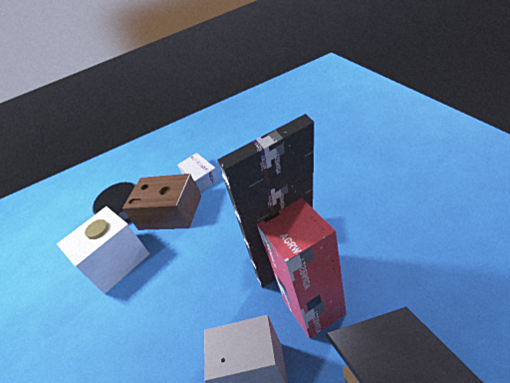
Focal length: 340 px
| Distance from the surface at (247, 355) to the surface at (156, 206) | 28.1 cm |
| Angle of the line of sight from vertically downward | 48 deg |
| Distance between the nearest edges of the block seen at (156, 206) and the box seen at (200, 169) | 0.9 cm |
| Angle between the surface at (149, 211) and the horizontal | 88 deg |
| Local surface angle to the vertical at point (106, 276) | 0 deg |
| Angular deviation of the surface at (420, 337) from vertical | 59 deg |
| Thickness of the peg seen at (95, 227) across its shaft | 3.3 cm |
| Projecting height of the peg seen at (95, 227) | 0.6 cm |
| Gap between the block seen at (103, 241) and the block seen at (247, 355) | 20.8 cm |
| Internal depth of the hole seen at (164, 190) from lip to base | 0.8 cm |
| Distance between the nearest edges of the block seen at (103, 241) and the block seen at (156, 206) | 1.6 cm |
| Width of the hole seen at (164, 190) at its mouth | 1.9 cm |
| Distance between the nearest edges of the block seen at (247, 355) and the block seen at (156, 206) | 21.5 cm |
